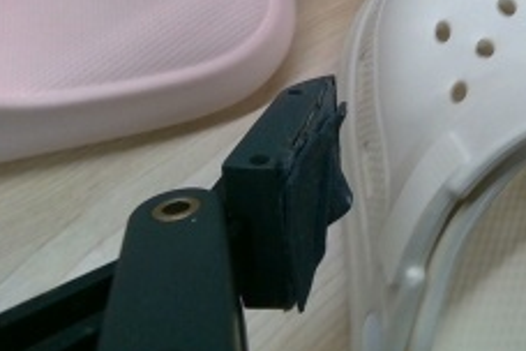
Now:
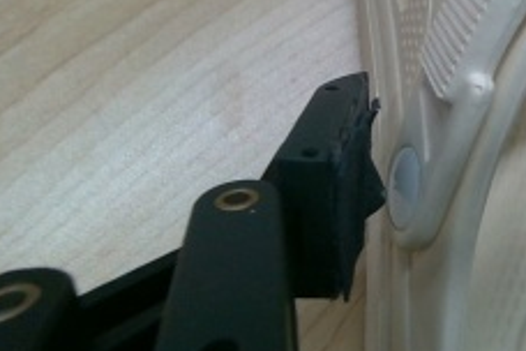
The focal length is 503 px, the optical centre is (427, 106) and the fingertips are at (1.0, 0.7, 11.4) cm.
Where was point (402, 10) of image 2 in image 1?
[369, 196]
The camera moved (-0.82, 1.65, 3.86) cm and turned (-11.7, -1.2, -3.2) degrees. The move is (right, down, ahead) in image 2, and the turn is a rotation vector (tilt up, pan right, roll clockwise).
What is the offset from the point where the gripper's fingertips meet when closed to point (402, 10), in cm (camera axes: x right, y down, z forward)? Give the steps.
Same point in image 1: (369, 196)
Lens distortion: small
Corrected for the turn = (369, 196) rotated by (11.7, 1.2, 3.2) degrees = (378, 89)
Disparity in y = 89 − 10 = 79 px
Pixels from centre = 89 − 106 = -17 px
Depth = (focal length × move down − pixels from centre × move ahead) ÷ disparity = (503 × 1.65 − (-17) × 3.86) ÷ 79 = (829.95 − (-65.62)) ÷ 79 = 895.57 ÷ 79 = 11.3 cm
Right of the camera = (x − centre x) × depth ÷ focal length = (402 − 427) × 11.3 ÷ 503 = -0.6 cm
Down from the camera = (y − centre y) × depth ÷ focal length = (10 − 106) × 11.3 ÷ 503 = -2.2 cm
Offset = (right, down, depth) − fingertips = (-0.6, -2.2, 11.3) − (1.0, 0.7, 11.4) = (-1.6, -2.9, -0.1) cm
Between the fingers? no
